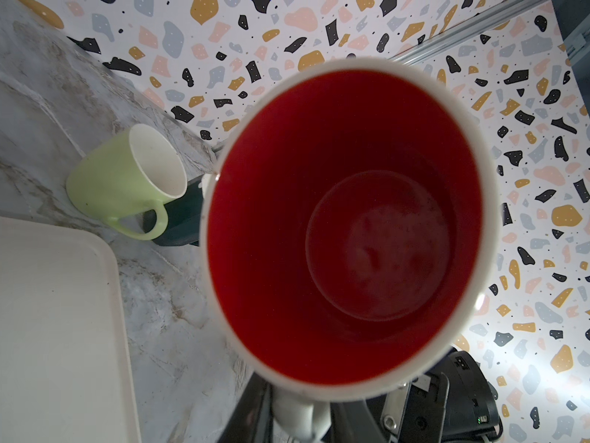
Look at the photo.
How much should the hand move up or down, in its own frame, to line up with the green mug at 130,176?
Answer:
up by 2.1 centimeters
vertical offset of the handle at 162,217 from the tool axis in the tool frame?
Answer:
down by 2.4 centimeters
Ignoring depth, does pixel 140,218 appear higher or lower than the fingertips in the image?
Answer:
higher
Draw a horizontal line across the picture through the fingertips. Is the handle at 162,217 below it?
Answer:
no
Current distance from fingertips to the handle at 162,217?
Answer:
24.7 centimeters
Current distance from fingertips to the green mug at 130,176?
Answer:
25.7 centimeters
